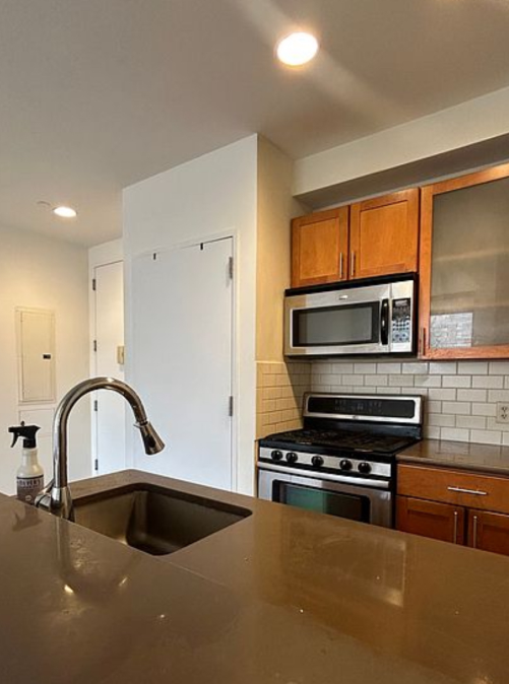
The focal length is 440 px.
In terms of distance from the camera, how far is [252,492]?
7.95ft

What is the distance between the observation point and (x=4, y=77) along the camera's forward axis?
6.48 ft

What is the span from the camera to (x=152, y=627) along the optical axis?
0.54 m

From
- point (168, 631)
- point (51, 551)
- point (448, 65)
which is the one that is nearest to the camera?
point (168, 631)

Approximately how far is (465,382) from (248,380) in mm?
1205

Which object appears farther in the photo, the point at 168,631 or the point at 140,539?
the point at 140,539

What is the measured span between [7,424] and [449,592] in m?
3.92

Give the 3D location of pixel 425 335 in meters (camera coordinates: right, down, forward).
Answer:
(0.88, -0.02, 2.35)

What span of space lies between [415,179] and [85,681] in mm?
2836

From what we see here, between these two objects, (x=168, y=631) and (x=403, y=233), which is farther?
(x=403, y=233)

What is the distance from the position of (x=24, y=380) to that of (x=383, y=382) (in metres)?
3.10

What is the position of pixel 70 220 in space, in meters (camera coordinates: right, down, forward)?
(-1.59, -1.02, 3.80)

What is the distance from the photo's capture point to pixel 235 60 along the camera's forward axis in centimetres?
193

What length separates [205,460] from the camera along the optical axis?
8.56ft

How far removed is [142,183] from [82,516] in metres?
2.44

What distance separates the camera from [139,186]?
310 cm

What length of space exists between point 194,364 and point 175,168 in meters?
1.26

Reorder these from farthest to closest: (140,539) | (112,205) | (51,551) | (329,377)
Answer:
(112,205)
(329,377)
(140,539)
(51,551)

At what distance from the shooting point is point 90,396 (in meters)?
4.18

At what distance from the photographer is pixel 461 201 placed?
2.34m

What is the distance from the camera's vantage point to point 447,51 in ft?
6.35

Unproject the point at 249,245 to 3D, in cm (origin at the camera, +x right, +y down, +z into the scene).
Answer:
(-4, -53, 253)
